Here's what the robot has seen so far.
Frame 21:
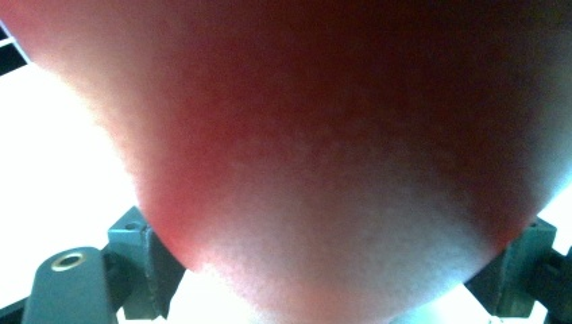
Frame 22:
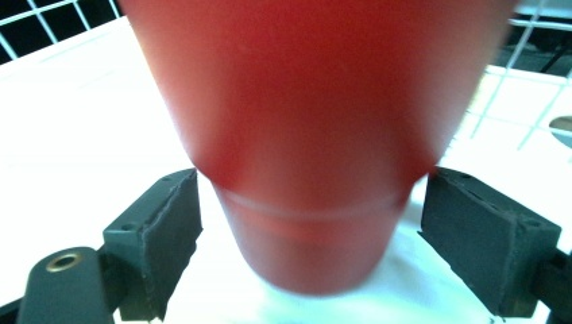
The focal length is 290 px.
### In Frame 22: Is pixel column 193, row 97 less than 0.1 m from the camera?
Yes

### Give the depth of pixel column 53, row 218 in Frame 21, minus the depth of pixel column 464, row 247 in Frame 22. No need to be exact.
0.09 m

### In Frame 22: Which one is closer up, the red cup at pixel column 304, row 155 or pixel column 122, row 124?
The red cup at pixel column 304, row 155

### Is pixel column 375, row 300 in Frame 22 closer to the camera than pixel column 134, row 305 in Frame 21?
No

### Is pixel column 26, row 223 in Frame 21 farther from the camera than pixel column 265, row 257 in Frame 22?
Yes

